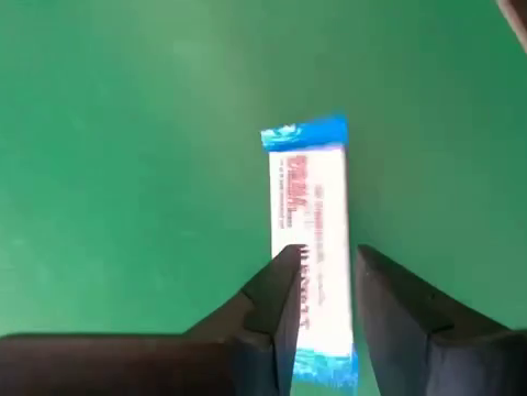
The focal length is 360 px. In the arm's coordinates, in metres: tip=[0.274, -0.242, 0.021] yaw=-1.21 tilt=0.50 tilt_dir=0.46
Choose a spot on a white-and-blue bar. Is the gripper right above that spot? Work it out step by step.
White-and-blue bar: pixel (313, 215)
Spot straight below the gripper: (330, 262)
Gap right in the picture ≈ -0.006 m
Gap up in the picture ≈ 0.016 m
Picture right, in the arm's axes = (cos(yaw), sin(yaw)) = (cos(-1.21), sin(-1.21)) = (0.353, -0.936)
Picture up, in the arm's axes = (-sin(yaw), cos(yaw)) = (0.936, 0.353)
Move = gap right * picture right + gap up * picture up = -0.006 * (0.353, -0.936) + 0.016 * (0.936, 0.353) = (0.013, 0.011) m
Target = tip + move = (0.274, -0.242) + (0.013, 0.011) = (0.287, -0.231) m
Length of the move = sqrt(0.013^2 + 0.011^2) = 0.017 m
Lined up (within 0.02 m)? 0.017 < 0.02, so yes
